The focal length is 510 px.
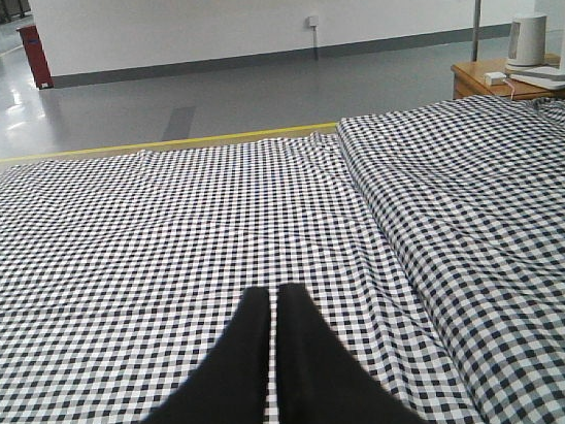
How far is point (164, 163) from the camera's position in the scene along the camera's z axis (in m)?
1.442

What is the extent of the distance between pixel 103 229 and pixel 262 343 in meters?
1.118

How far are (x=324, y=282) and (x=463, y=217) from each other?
0.263 metres

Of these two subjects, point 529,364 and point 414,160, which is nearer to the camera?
point 529,364

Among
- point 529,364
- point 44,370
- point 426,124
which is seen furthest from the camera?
point 426,124

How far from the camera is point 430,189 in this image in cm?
99.2

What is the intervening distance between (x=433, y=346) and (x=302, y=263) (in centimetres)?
29.9

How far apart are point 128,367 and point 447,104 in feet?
3.452

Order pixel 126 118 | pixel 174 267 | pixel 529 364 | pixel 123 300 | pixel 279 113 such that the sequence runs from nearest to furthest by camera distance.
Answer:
pixel 529 364 < pixel 123 300 < pixel 174 267 < pixel 279 113 < pixel 126 118

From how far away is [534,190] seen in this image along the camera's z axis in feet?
3.015

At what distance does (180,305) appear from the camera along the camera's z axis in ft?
2.846

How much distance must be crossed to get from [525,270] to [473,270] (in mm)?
68

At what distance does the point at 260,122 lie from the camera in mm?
3240

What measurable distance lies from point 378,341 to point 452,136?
2.074ft

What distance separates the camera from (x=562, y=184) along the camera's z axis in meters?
0.920

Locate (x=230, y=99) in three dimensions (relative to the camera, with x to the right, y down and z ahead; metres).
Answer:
(-0.385, -0.831, 3.749)

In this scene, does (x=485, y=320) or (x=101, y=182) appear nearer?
(x=485, y=320)

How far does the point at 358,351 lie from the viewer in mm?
740

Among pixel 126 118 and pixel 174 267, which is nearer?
pixel 174 267

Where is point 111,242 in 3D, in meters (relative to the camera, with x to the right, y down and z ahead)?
(-0.360, 0.066, 1.082)

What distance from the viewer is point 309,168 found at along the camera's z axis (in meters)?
1.301

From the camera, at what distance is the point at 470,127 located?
1.217m

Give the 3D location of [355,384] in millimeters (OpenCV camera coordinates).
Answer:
(11, 26, 78)
